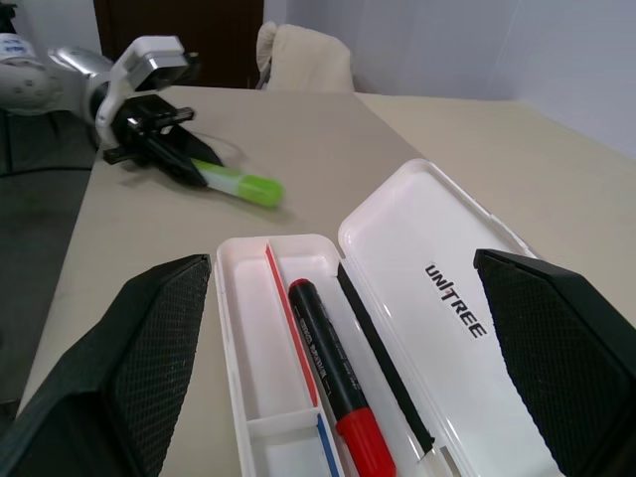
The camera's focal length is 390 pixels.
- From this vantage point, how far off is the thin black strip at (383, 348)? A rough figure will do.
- 24 centimeters from the camera.
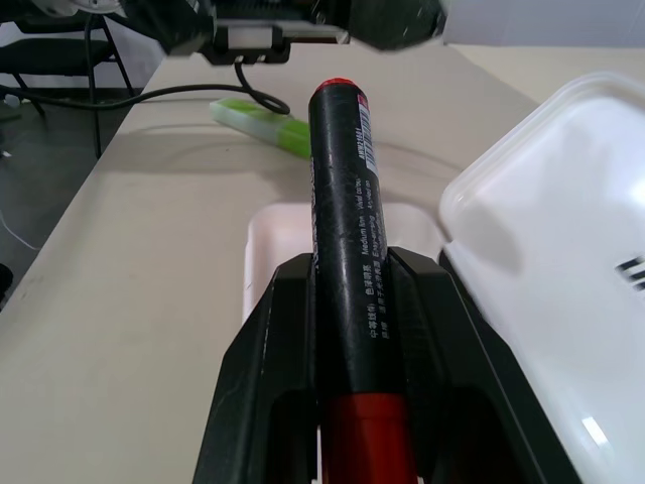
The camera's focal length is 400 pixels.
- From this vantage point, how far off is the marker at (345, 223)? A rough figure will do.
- 9 centimeters from the camera.
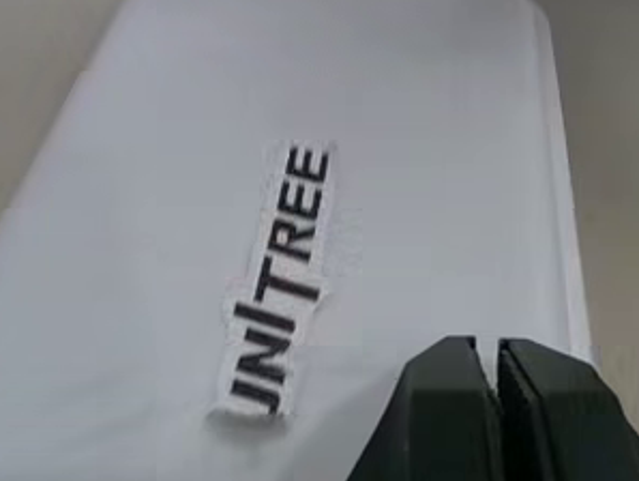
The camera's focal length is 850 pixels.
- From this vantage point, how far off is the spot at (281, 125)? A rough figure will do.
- 14 centimeters from the camera.
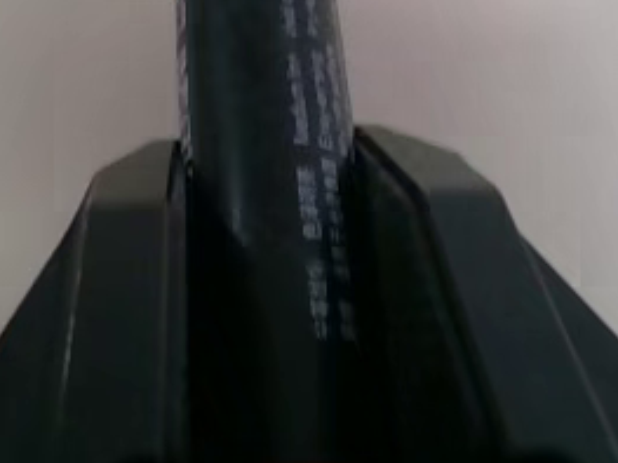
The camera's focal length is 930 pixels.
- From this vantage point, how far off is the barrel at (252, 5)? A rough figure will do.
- 9 centimeters from the camera.
